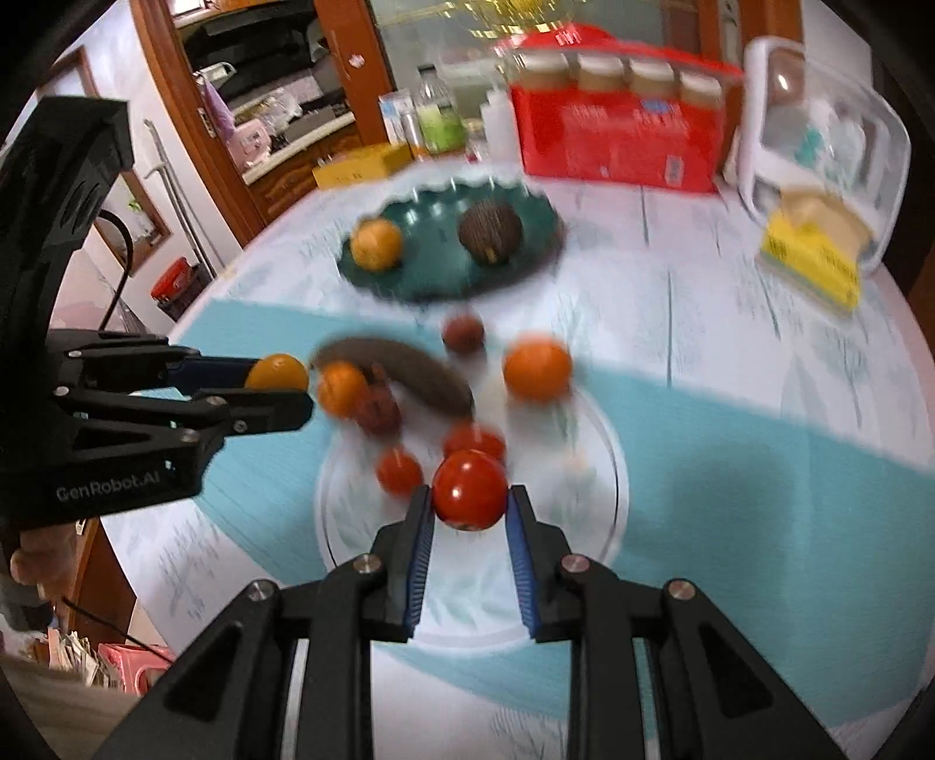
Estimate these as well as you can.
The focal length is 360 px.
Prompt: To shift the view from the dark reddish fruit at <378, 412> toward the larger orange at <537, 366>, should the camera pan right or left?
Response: right

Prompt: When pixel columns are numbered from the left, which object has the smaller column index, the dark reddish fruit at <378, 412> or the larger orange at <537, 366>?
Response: the dark reddish fruit

